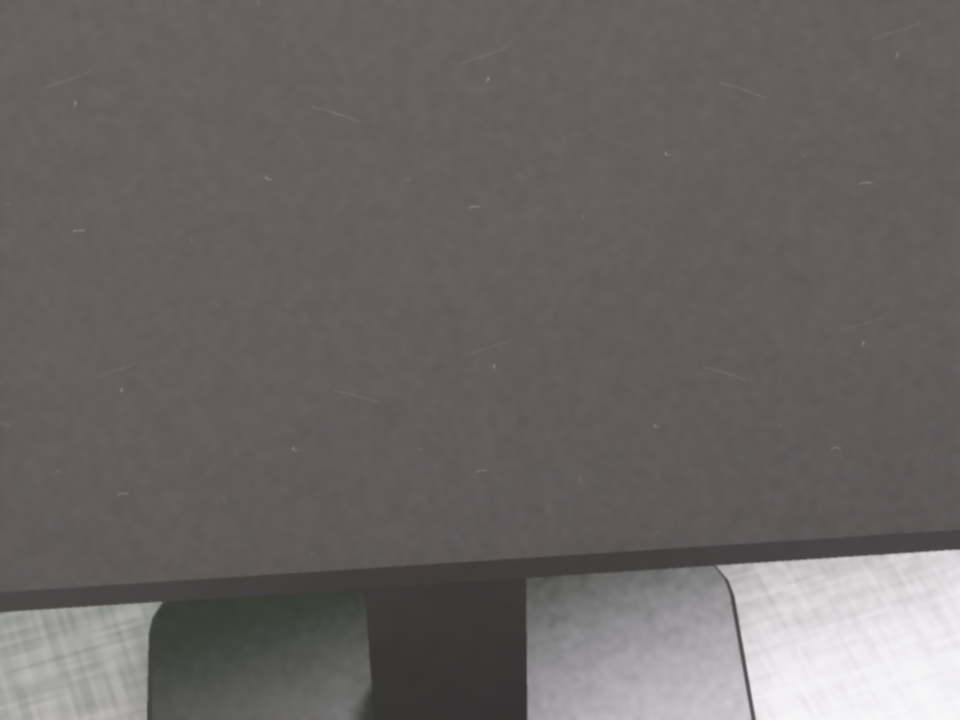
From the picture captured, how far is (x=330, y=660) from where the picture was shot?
100.7 cm

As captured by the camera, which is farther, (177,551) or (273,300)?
(177,551)

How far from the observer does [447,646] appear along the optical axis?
95.1cm

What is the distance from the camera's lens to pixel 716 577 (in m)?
1.032

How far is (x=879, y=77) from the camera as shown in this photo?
766mm

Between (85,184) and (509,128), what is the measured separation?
0.397 feet

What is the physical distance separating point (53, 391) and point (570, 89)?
0.191 meters

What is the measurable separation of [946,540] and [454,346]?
0.638ft

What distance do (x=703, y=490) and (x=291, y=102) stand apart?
21.2 centimetres

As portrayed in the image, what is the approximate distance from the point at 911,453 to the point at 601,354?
0.377 feet

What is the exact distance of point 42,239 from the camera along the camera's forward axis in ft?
2.586

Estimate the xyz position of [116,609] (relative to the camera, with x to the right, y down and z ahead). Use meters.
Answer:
(-0.138, 0.095, 1.039)

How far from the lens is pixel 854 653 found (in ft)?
3.339

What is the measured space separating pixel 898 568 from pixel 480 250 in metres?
0.312

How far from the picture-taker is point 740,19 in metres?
0.748

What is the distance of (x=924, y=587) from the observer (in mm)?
1039

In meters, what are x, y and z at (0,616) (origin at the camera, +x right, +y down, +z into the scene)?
(-0.182, 0.097, 1.038)

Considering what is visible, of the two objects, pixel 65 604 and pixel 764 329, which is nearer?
pixel 764 329

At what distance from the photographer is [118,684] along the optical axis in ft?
3.327

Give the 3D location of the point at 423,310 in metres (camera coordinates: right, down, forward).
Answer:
(-0.017, -0.015, 0.819)

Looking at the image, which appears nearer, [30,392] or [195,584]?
[30,392]
